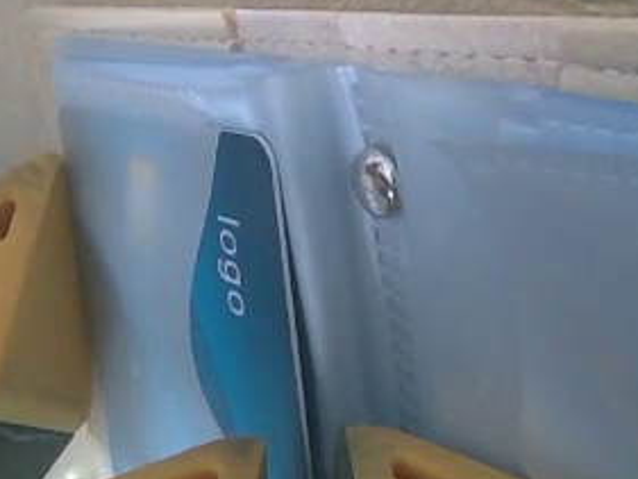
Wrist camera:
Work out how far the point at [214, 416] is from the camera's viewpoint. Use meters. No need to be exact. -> 0.12
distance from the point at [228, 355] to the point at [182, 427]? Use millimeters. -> 27
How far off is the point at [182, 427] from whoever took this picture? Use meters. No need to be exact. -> 0.14
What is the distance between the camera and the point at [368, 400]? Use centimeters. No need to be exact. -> 10
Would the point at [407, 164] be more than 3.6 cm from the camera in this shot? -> yes
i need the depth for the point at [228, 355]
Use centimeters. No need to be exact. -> 11
